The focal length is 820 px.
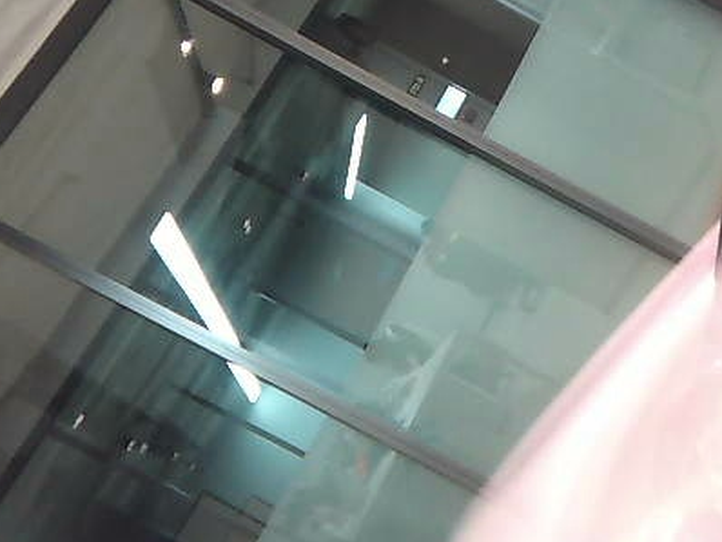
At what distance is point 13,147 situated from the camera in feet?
9.412

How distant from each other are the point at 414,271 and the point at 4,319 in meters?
1.529

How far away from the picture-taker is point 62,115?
298.5 centimetres

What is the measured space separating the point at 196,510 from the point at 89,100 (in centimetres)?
152.6

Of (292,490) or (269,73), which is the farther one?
(269,73)

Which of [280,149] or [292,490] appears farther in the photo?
[280,149]

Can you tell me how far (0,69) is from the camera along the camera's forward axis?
2686 millimetres

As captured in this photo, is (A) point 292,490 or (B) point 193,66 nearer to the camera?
(A) point 292,490

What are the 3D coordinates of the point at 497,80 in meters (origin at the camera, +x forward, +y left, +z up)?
(3.186, -0.534, 0.745)

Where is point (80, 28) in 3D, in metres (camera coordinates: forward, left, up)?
(2.876, 0.927, 0.811)

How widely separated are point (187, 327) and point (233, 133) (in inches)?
33.78

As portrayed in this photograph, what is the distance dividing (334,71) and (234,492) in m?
1.606

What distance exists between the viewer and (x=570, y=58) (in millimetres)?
3108

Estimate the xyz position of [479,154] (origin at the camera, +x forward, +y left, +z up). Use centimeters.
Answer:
(300.7, -43.7, 42.8)

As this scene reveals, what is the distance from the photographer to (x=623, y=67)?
309.1 centimetres

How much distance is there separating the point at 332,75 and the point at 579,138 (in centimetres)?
96.4

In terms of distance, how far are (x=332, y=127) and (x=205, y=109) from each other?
1.756 ft

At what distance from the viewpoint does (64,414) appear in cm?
329.0

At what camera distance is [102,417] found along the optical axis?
128.93 inches

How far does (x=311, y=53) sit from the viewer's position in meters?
3.128

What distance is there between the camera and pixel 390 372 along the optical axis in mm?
2809
